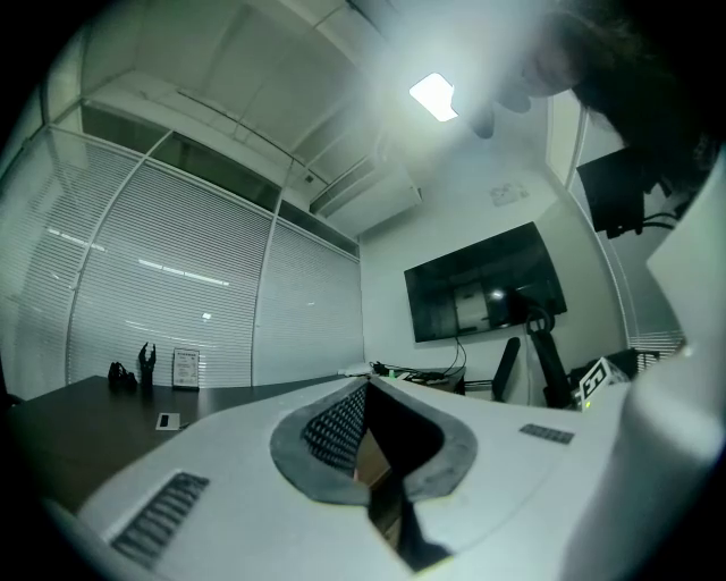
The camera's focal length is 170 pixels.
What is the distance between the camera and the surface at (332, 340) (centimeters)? 174.3
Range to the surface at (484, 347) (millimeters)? 1266
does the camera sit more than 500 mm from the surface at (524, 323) yes
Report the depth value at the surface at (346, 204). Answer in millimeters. 1920
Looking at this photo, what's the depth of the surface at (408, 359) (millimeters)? 1715
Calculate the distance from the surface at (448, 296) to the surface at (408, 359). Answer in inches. 30.9
